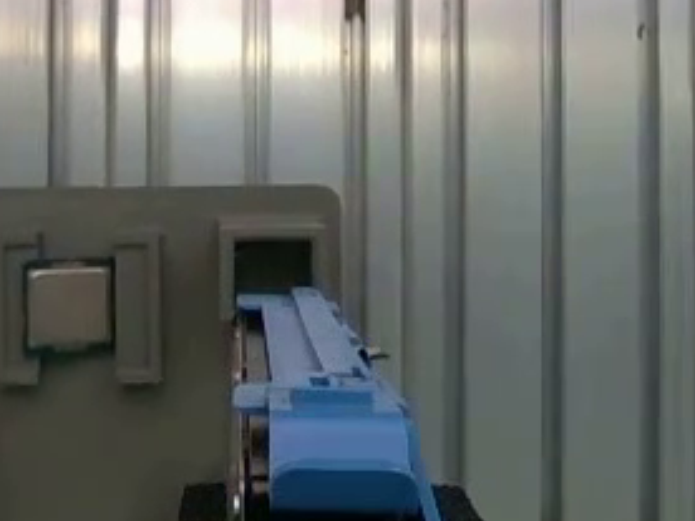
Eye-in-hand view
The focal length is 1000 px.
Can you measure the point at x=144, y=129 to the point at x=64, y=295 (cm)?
Approx. 7 centimeters.

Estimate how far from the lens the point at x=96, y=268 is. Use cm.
Approx. 38 centimeters.

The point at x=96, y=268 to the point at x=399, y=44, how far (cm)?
Approx. 15 centimeters.

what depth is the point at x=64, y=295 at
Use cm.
Approx. 38 centimeters.

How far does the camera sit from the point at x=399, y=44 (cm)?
Approx. 41 centimeters.

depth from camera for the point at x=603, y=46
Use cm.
Approx. 41 centimeters.

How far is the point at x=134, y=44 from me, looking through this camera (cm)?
Approx. 39 centimeters.

